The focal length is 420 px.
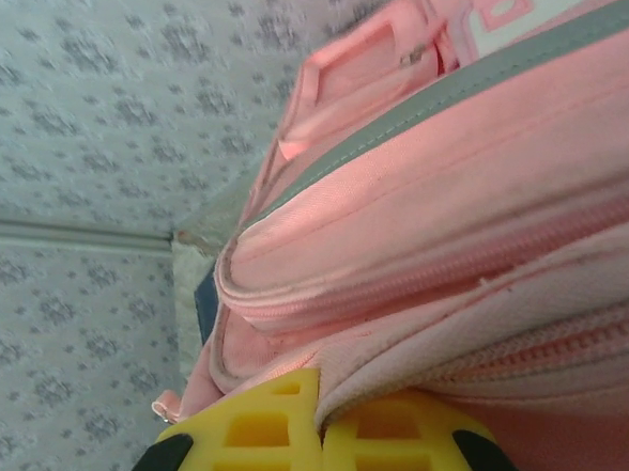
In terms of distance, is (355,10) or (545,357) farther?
(355,10)

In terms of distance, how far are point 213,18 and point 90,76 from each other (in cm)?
13.8

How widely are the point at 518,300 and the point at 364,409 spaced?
0.105 ft

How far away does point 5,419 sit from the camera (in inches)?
21.44

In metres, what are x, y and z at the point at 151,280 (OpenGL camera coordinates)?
(-0.290, -0.080, -0.743)

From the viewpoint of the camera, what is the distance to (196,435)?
65 mm

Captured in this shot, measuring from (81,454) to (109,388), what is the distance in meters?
0.091

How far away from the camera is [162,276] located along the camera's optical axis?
0.760 metres

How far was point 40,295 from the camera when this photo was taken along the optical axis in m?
0.620

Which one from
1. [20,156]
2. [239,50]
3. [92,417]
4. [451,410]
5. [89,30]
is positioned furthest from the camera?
[92,417]

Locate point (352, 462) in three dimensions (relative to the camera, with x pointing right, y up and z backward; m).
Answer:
(0.005, -0.031, -0.057)

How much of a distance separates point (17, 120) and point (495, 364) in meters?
0.518

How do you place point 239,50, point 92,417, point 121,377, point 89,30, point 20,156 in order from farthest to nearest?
1. point 121,377
2. point 92,417
3. point 20,156
4. point 239,50
5. point 89,30

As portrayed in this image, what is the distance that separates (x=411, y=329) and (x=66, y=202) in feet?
2.167

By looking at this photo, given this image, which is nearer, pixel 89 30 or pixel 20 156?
pixel 89 30

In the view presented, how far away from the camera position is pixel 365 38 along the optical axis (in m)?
0.327

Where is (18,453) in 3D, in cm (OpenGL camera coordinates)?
(-38.3, -28.2, -54.1)

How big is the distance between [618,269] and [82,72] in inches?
17.63

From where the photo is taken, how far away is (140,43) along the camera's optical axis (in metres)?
0.369

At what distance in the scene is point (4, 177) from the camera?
1.722 ft

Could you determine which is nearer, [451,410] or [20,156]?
[451,410]

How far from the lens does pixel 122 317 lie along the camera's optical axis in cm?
68.8

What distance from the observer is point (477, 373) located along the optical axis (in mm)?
76
